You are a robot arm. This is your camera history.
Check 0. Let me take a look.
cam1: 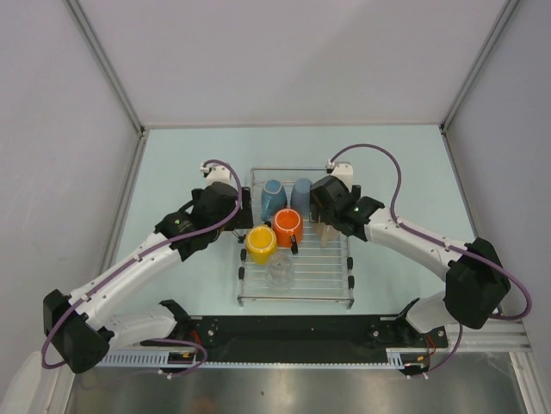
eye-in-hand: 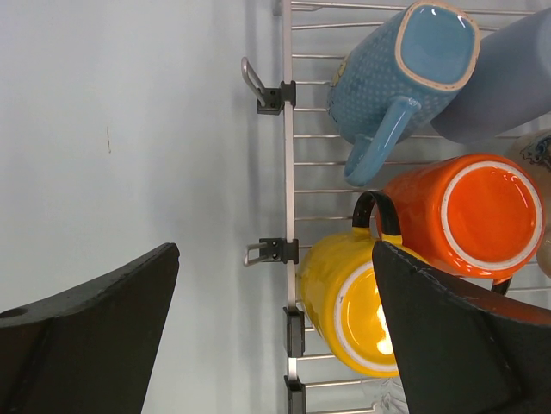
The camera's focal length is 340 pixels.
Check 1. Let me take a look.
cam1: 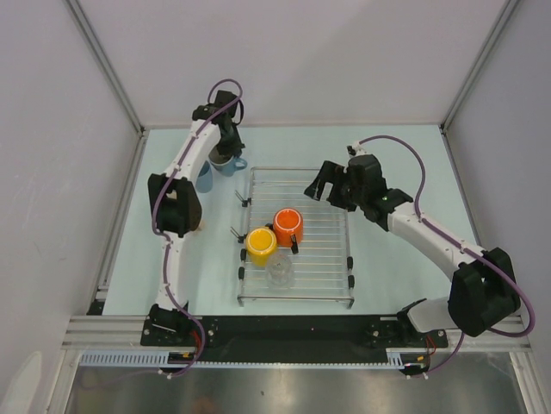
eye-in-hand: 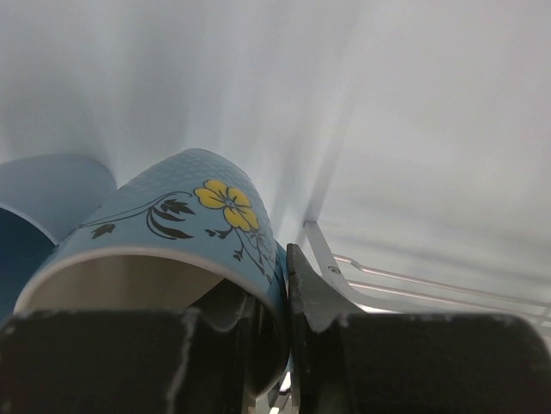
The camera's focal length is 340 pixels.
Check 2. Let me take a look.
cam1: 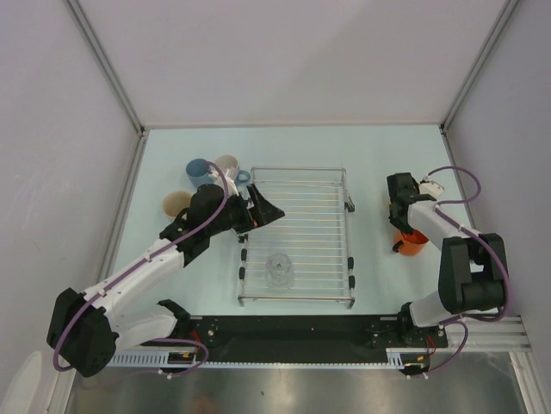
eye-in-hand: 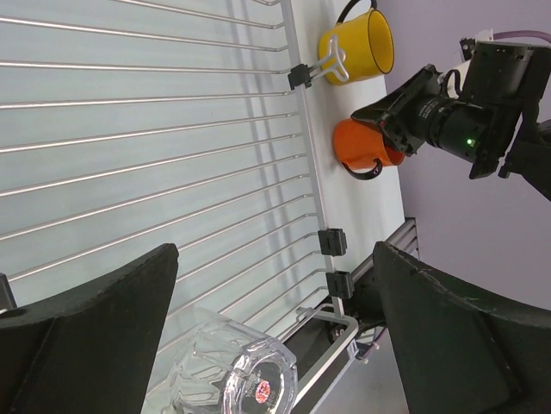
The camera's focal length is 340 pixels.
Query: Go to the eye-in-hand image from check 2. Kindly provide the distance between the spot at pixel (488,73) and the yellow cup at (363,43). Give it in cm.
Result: 18.3
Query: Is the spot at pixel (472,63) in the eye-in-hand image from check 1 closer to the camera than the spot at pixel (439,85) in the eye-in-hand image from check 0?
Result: no
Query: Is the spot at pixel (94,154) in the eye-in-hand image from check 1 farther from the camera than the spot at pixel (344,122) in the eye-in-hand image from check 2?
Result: no
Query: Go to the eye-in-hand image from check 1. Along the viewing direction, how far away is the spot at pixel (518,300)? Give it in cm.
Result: 33.0
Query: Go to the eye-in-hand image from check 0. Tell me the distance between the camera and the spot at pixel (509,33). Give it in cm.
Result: 21.7
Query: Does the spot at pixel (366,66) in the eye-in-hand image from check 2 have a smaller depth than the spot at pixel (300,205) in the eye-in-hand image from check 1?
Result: no
